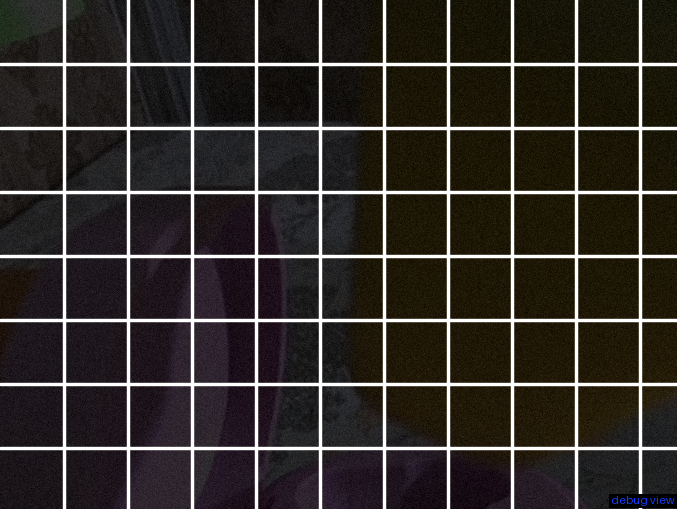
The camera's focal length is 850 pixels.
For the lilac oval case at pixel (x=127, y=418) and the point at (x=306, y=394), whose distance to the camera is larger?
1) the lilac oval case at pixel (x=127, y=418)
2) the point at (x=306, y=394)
2
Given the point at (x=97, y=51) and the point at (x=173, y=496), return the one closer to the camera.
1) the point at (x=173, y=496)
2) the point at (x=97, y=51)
1
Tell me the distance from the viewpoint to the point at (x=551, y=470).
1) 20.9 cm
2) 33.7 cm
2
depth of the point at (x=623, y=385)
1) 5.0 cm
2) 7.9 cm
1
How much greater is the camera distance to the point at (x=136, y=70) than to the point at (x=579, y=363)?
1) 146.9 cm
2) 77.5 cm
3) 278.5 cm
2
